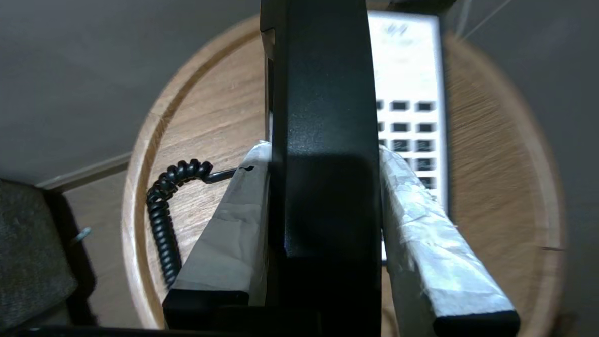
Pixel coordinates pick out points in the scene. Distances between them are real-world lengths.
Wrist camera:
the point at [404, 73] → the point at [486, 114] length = 112 millimeters
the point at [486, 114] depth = 310 millimeters
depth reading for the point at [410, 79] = 256 millimeters
